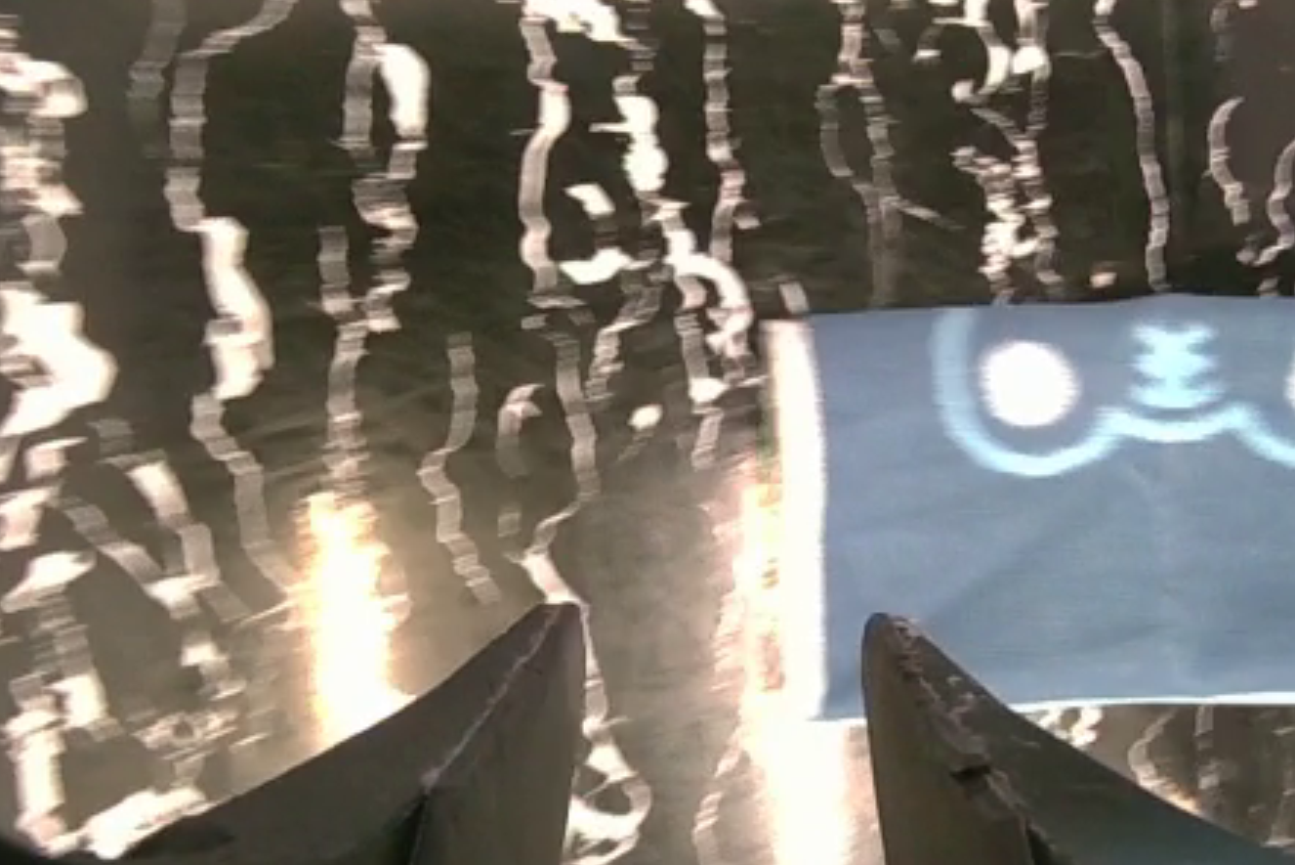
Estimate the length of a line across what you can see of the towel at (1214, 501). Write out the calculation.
True size ≈ 12.7 cm
Opposite edges: (1208, 301), (1220, 700)
Apparent size = √((1220 - 1208)² + (700 - 301)²) = 399 px
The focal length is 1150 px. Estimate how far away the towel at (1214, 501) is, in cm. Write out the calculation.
Distance from the camera = focal length · true size / apparent size = 1150 · 12.7 / 399 = 36.6 cm
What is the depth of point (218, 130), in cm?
33.2
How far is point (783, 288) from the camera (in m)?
0.358
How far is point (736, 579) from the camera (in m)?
0.362
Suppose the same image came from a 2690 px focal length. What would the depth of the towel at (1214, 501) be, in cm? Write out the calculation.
Distance from the camera = focal length · true size / apparent size = 2690 · 12.7 / 399 = 85.6 cm
